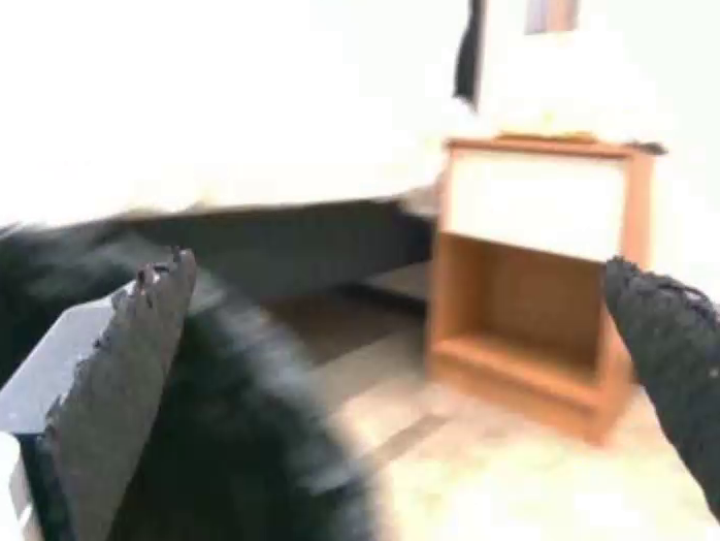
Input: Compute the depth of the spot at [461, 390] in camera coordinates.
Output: 119cm
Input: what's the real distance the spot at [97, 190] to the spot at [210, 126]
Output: 17cm
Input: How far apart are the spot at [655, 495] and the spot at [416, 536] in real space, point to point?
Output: 45cm
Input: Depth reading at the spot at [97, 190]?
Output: 59cm
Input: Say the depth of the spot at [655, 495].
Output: 87cm
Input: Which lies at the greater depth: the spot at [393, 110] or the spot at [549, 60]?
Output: the spot at [549, 60]
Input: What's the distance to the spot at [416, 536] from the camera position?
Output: 74cm
